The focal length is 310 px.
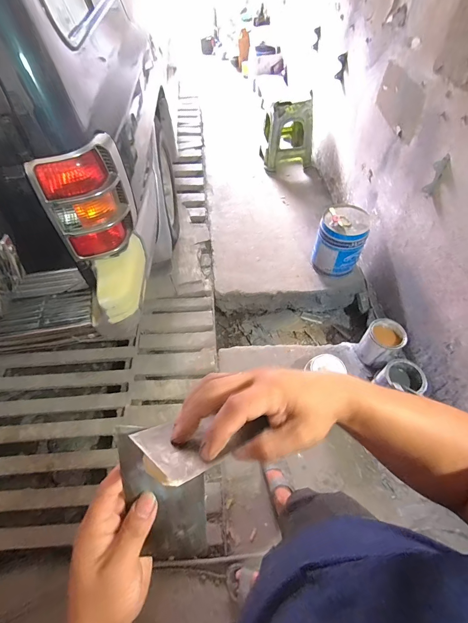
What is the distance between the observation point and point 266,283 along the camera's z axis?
201.8 centimetres

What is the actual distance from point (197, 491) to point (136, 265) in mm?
879

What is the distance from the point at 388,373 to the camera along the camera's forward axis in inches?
53.94

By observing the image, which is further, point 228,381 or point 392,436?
point 392,436

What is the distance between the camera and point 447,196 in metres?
1.224

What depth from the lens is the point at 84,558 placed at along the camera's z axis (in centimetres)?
24.7

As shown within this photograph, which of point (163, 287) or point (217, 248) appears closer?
point (163, 287)

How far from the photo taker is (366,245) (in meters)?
1.930

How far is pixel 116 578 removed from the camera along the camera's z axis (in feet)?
0.803

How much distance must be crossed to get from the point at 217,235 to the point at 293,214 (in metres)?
0.641

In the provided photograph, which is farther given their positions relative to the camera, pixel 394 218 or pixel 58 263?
pixel 394 218

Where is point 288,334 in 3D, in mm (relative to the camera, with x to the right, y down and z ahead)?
(348, 146, 1955)

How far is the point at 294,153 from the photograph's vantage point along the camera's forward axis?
260.3 centimetres

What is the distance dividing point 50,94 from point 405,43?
157.6 cm

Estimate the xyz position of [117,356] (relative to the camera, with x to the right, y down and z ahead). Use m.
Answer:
(-0.634, 0.245, 1.667)

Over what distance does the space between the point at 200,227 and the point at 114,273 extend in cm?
140.7

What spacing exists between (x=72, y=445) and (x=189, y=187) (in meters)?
2.126

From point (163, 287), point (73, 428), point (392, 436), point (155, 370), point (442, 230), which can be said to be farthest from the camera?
point (163, 287)

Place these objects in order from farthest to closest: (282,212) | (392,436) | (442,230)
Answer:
(282,212) > (442,230) > (392,436)

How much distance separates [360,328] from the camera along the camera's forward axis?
1.955 m

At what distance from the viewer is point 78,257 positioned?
3.084 feet

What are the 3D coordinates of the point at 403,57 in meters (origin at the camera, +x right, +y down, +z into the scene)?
(0.792, -1.185, 1.429)

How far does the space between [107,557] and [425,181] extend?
64.37 inches
